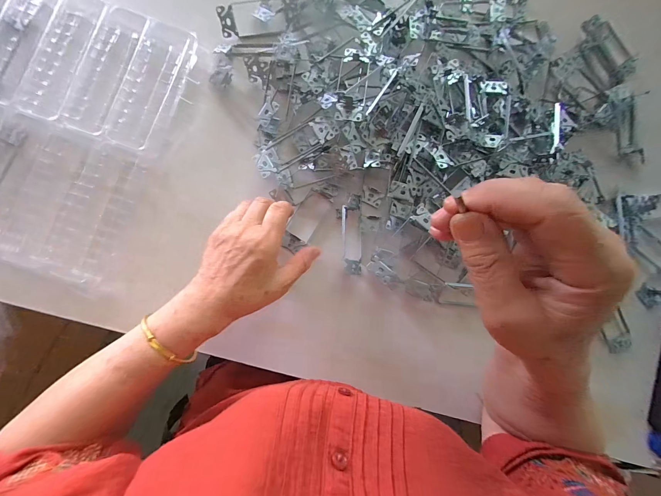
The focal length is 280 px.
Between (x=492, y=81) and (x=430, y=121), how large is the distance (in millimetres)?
119

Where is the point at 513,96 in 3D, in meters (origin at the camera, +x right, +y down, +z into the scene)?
(0.238, -0.197, 0.366)

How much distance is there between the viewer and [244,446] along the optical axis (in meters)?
0.204

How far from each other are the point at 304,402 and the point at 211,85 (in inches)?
15.72

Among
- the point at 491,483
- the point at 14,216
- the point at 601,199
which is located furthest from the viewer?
the point at 601,199

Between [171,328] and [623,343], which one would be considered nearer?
[171,328]

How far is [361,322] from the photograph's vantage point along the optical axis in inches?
14.70

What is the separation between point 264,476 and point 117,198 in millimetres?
356

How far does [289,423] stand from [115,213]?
330 millimetres

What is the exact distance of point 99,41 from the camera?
0.362 m

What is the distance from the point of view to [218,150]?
1.230 ft

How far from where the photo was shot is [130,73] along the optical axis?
1.190 ft

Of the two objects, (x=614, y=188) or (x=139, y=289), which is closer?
(x=139, y=289)

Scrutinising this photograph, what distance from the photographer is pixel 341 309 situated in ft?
1.228

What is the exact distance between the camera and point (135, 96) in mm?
366

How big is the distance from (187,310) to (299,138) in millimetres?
251

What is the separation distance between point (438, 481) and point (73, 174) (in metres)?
0.509

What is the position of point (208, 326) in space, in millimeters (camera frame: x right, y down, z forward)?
(-116, 75, 268)

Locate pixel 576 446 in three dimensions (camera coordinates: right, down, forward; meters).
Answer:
(0.225, 0.182, 0.258)

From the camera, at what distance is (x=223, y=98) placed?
1.237ft

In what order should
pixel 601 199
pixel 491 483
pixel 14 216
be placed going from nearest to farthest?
pixel 491 483 → pixel 14 216 → pixel 601 199

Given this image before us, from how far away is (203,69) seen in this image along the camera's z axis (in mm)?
376

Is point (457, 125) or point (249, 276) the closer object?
point (249, 276)
